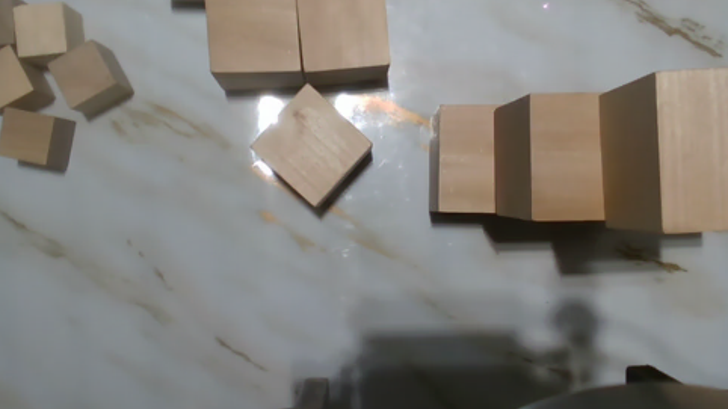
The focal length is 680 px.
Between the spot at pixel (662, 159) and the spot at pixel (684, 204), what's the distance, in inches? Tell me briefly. The distance is about 0.7 in.
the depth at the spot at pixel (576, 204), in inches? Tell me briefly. 12.2 in or so.
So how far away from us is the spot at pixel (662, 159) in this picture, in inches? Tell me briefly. Roughly 10.1 in.
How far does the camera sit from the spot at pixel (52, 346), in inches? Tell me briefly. Its depth is about 16.7 in.
